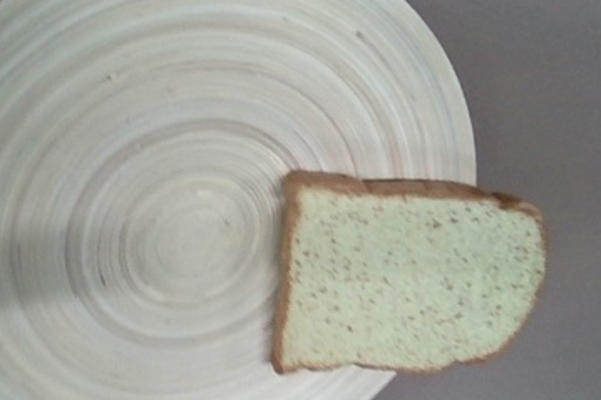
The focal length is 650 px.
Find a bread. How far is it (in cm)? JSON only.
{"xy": [409, 275], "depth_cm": 34.2}
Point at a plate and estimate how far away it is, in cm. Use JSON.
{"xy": [74, 230], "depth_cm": 31.1}
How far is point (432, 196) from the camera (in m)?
0.325
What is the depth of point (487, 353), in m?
0.367
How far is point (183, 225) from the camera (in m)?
0.331
